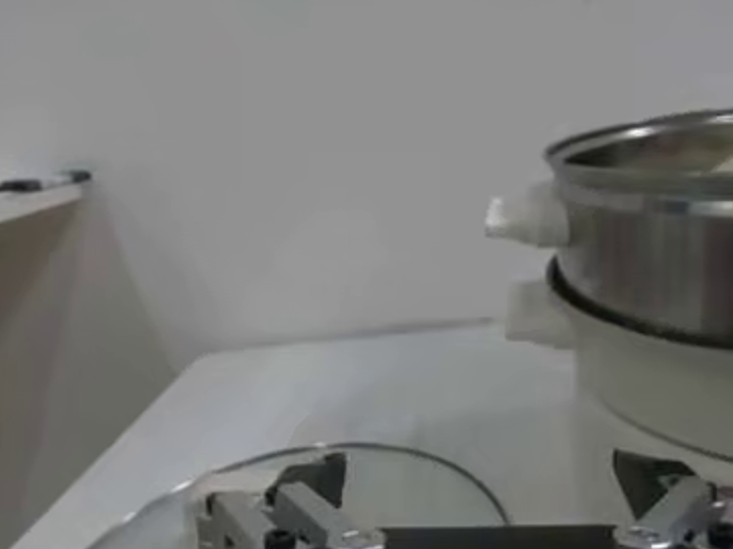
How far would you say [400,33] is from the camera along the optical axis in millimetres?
674

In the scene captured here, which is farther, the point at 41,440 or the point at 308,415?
the point at 41,440

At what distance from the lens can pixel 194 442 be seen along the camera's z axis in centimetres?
58.8

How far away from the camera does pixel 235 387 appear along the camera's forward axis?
2.267ft

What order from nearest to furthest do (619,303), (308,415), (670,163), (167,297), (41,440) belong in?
1. (619,303)
2. (670,163)
3. (308,415)
4. (167,297)
5. (41,440)

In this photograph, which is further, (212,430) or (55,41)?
(55,41)

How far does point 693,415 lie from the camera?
28.9cm

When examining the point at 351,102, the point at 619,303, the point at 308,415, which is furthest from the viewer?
the point at 351,102

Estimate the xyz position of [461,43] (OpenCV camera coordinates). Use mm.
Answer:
(95, -228, 666)

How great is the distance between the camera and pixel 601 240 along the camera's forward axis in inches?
12.33

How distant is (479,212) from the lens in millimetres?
711

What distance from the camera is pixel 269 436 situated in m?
0.58

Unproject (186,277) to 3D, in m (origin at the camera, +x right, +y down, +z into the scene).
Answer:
(-0.201, 0.004, 0.787)

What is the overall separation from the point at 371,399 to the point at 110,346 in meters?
0.37

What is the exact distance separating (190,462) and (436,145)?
38.6 cm

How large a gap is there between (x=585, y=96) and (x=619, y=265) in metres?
0.41

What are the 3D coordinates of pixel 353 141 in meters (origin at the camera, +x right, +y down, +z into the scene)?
(-0.012, -0.138, 0.712)

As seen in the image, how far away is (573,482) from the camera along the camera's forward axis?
42.9 cm

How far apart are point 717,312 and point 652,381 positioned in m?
0.05

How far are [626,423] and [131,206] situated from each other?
609 millimetres

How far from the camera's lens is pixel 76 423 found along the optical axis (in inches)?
34.02

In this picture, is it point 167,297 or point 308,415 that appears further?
point 167,297

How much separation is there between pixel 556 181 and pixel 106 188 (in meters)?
0.57
